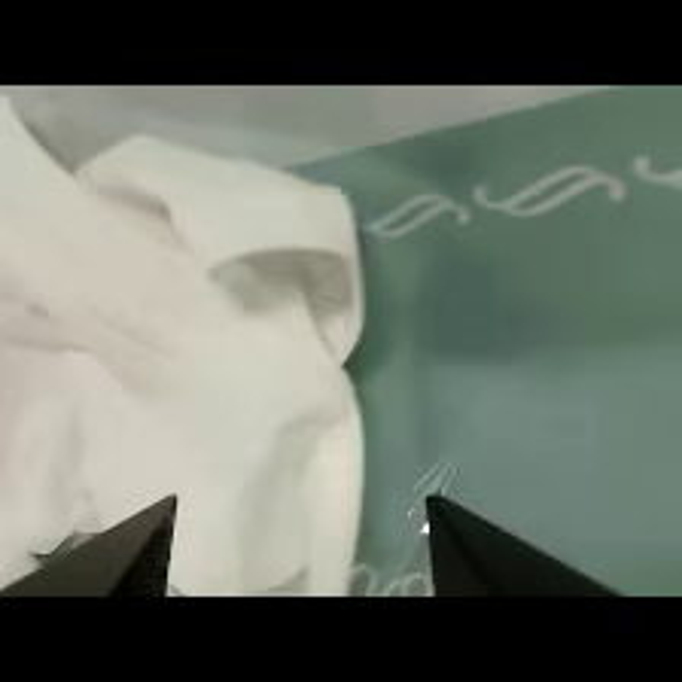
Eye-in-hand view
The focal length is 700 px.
Answer this for the image: the point at <382, 363> closer to the camera than the point at <506, 120>? No
Ranking the point at <446, 485> and the point at <586, 446> by distance from the camera, which comes out farther? The point at <446, 485>
Compute the depth of the point at <522, 181> in camera coordinates. Roughly is fine. Around 7 inches
distance camera the point at <369, 214>
Roughly is fine. Around 8 inches
Along the viewing direction, how far away is the point at <351, 424>? Roughly is fine. Around 9 inches
Not the pixel distance, the real one: how far is the point at <351, 424> from the point at <586, 446>? Roughly is fine. Around 3 inches
Length of the straight line joining the point at <382, 363> and the point at <522, 181>? Roughly is fine. Around 3 inches
Not the pixel distance, the real one: how far is the point at <369, 214> from the point at <446, 485>? Roughly is fine. Around 3 inches
